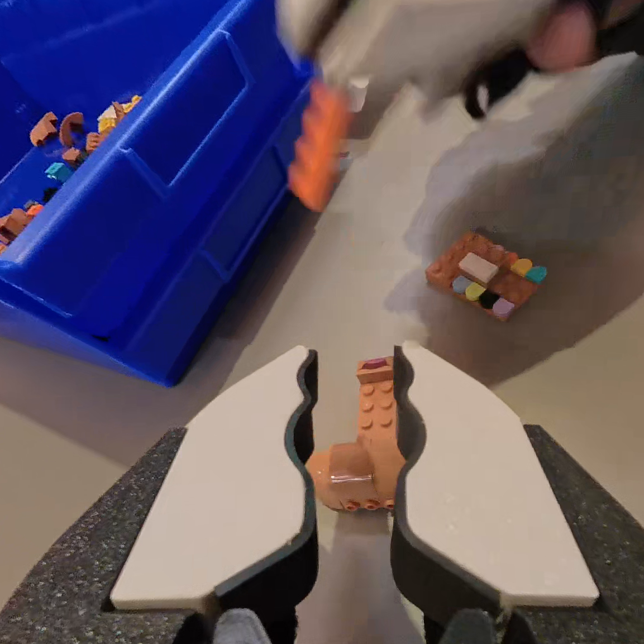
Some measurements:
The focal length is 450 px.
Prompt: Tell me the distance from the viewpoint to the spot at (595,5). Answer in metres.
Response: 0.146

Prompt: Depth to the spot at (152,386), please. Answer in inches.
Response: 9.9

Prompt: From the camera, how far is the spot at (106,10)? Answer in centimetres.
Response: 31.7

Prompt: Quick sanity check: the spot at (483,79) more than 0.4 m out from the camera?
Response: No

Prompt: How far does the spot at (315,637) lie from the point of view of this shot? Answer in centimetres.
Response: 14.7

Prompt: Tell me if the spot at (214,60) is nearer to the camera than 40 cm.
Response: Yes

